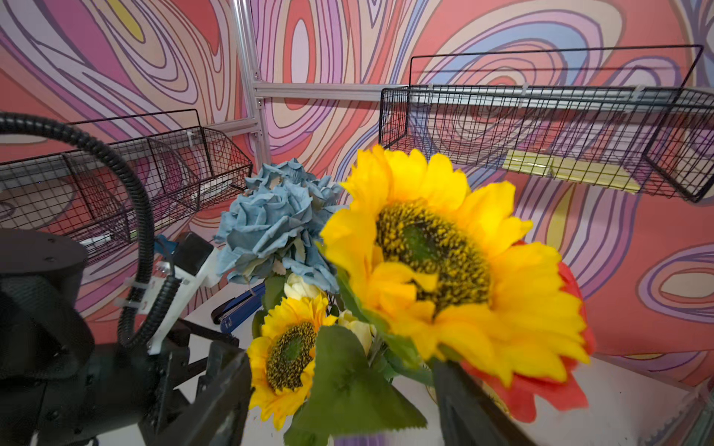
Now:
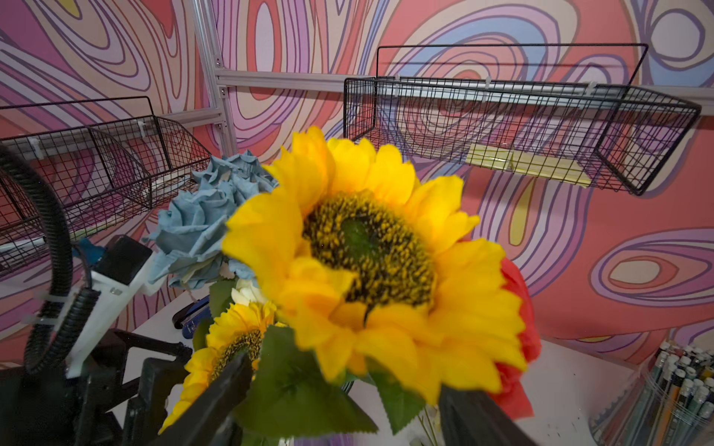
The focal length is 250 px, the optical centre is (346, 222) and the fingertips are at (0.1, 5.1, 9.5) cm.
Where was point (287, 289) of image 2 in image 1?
[372, 288]
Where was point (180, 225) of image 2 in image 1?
[244, 224]
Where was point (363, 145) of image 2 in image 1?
[415, 155]
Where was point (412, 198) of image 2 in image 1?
[464, 204]
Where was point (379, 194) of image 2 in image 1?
[432, 202]
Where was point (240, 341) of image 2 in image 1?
[293, 332]
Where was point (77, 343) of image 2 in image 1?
[162, 324]
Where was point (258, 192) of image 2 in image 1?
[308, 196]
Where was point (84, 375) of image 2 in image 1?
[164, 352]
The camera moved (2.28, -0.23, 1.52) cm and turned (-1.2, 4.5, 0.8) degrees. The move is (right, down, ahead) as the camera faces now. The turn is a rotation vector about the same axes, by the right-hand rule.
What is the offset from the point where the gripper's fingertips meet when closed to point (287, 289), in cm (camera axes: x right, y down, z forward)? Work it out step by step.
In image 1: (372, 288)
Lens distortion: small
Corrected for the turn = (372, 288) rotated by (1.2, -4.5, -0.8) degrees = (353, 282)
Shift in x = 353 - 287 = 66 px
Pixels from centre = 353 - 346 = 7 px
Depth = (focal length * move right - pixels from centre * move ahead) / shift = (250 * 2.28 - 7 * 1.52) / 66 = (570 - 10.64) / 66 = 559.36 / 66 = 8.5 cm
Right of the camera ≈ -2.0 cm
Down from the camera ≈ 2.1 cm
Offset = (right, down, depth) - fingertips = (-2.0, 2.1, 8.5) - (0.1, 5.1, 9.5) = (-2.1, -3.0, -1.0) cm
Between the fingers? no
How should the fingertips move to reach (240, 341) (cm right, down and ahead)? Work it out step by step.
In image 1: (293, 332)
Lens distortion: small
Corrected for the turn = (293, 332) rotated by (1.2, -4.5, -0.8) degrees = (274, 329)
Shift in x = 274 - 240 = 34 px
Pixels from centre = 274 - 346 = -72 px
Depth = (focal length * move right - pixels from centre * move ahead) / shift = (250 * 2.28 - (-72) * 1.52) / 34 = (570 - (-109.44)) / 34 = 679.44 / 34 = 20.0 cm
Right of the camera ≈ -8.4 cm
Down from the camera ≈ 8.9 cm
Offset = (right, down, depth) - fingertips = (-8.4, 8.9, 20.0) - (0.1, 5.1, 9.5) = (-8.5, 3.8, 10.5) cm
Between the fingers? no
